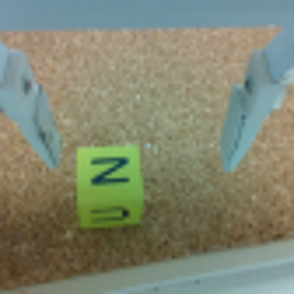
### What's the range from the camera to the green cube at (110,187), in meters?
0.196

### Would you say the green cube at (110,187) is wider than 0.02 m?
Yes.

